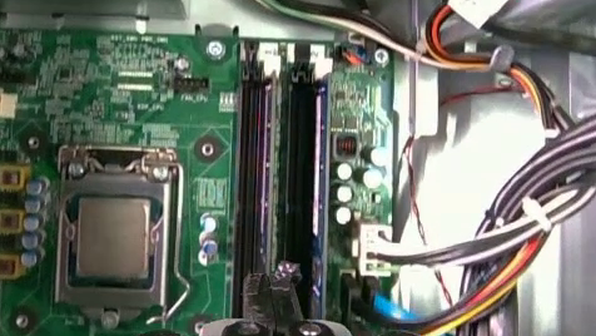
After a quarter turn to the left, which edge would the processor socket be closer to, the top or bottom?
=> Bottom.
If you sort the processor socket and the thin dark ram by negative x ascending, which is at index 0, the thin dark ram or the processor socket?
=> The thin dark ram.
If fog creeps into the image from the top edge, which of the thin dark ram or the processor socket is swallowed first?
=> The thin dark ram.
If you covered the left half of this photo with your hand, would most of the green motherboard seen at <154, 107> still be visible?
=> No.
Which of the thin dark ram or the processor socket leaves more empty space between itself and the bottom of the image?
=> The thin dark ram.
If the camera turned toward the green motherboard seen at <154, 107> and badly overshot, from which edge of the view would the green motherboard seen at <154, 107> leave, right or left?
=> Right.
